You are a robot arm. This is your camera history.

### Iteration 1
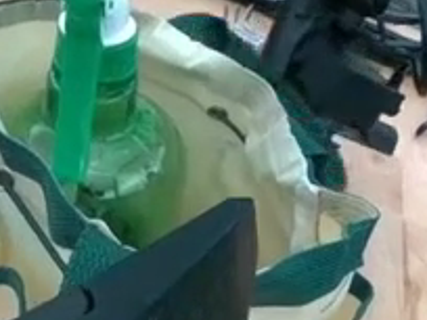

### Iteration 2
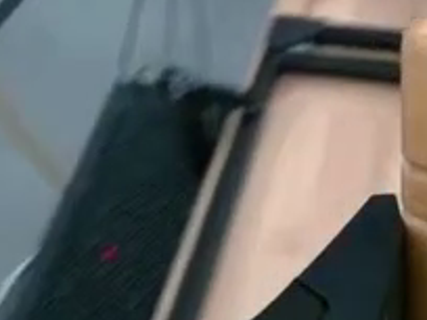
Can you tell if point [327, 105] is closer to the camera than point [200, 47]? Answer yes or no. yes
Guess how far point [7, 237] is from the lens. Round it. approx. 171 cm
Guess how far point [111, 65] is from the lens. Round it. approx. 211 cm
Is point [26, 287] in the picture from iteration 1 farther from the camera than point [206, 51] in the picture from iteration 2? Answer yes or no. no
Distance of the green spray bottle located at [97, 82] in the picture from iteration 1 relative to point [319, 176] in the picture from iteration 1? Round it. approx. 9 cm
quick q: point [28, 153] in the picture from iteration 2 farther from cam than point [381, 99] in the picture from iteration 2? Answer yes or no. yes
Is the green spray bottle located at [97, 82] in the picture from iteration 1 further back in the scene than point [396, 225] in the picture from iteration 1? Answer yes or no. no
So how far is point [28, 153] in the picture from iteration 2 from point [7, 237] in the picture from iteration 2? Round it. approx. 26 cm
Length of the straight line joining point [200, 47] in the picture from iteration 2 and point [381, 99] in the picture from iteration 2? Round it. approx. 153 cm
